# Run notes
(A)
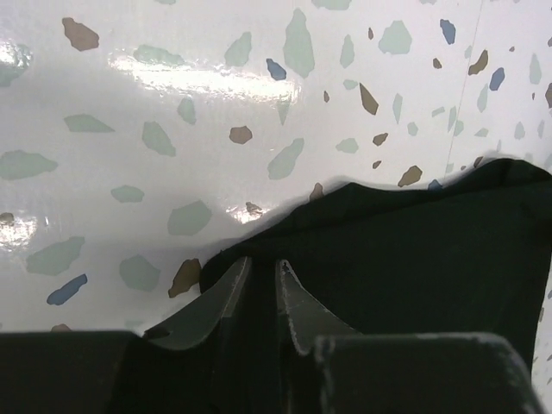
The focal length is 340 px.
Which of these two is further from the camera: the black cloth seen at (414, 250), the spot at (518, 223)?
The spot at (518, 223), it's more distant.
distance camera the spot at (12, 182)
11.4 cm, roughly.
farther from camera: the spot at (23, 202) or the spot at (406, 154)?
The spot at (406, 154) is the more distant one.
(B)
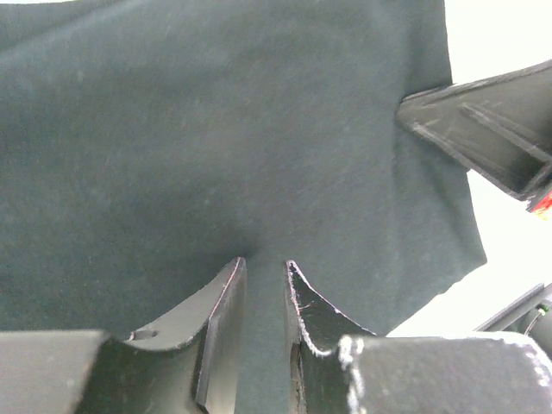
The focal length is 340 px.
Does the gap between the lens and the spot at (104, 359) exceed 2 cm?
yes
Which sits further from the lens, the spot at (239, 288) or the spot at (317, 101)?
The farther one is the spot at (317, 101).
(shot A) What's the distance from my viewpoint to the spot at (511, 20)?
I'd say 20.5 cm.
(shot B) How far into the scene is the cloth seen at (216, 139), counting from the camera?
Estimated at 15.2 cm.
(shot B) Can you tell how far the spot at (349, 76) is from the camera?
Around 17.2 cm.
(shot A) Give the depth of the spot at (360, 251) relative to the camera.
18.5 cm, roughly.
